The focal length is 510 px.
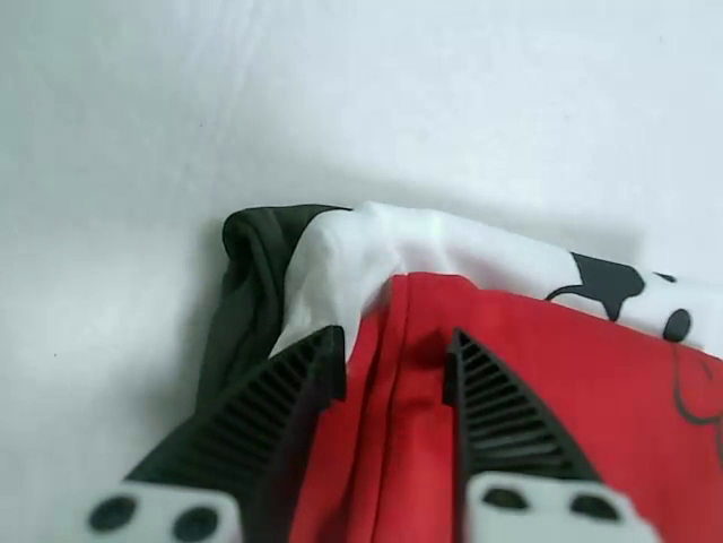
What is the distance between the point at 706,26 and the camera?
0.560ft

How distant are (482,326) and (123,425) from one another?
11.4cm

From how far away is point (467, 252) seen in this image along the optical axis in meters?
0.14

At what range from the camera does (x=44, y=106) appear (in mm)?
139

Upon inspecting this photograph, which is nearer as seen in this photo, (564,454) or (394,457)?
(564,454)

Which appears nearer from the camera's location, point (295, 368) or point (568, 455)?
point (568, 455)

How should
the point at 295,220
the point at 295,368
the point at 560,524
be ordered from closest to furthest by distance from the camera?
the point at 560,524
the point at 295,368
the point at 295,220

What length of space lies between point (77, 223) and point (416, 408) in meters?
0.11

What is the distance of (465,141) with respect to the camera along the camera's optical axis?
16.3cm

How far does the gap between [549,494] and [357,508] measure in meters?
0.06

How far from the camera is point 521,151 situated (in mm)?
167

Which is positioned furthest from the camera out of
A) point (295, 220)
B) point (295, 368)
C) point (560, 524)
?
point (295, 220)

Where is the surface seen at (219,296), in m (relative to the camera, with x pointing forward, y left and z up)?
(0.157, 0.047, -0.008)

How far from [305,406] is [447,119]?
100mm

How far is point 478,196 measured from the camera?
0.17 meters

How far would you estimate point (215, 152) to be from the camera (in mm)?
149

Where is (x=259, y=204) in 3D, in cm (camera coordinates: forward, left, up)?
(15.4, 3.4, 2.0)

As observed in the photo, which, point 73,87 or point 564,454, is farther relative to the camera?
point 73,87

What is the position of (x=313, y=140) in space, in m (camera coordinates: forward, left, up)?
(0.154, 0.018, 0.040)

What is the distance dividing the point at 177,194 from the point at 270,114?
36mm

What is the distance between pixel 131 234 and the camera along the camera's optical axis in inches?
5.86

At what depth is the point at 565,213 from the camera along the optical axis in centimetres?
17.4

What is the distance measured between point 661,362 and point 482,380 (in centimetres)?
6.9
